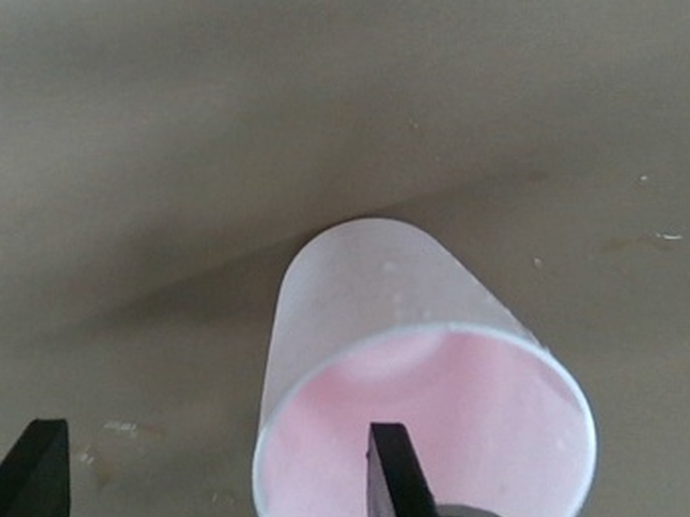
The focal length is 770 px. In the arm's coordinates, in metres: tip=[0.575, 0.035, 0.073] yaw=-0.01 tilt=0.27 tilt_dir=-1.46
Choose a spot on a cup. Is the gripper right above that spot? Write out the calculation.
Cup: pixel (390, 333)
Spot straight below the gripper: (223, 276)
Gap right in the picture: about 0.037 m
Gap up in the picture: about 0.027 m, after correcting for the viewing angle (in raw pixels, the point is below the landing spot)
Picture right, in the arm's axes = (cos(yaw), sin(yaw)) = (cos(-0.01), sin(-0.01)) = (1.000, -0.010)
Picture up, in the arm's axes = (-sin(yaw), cos(yaw)) = (0.010, 1.000)
Move = gap right * picture right + gap up * picture up = 0.037 * (1.000, -0.010) + 0.027 * (0.010, 1.000) = (0.037, 0.027) m
Goal = tip + move = (0.575, 0.035) + (0.037, 0.027) = (0.612, 0.062) m
Distance to move = sqrt(0.037^2 + 0.027^2) = 0.046 m
Lined up (within 0.02 m)? 0.046 >= 0.02, so no
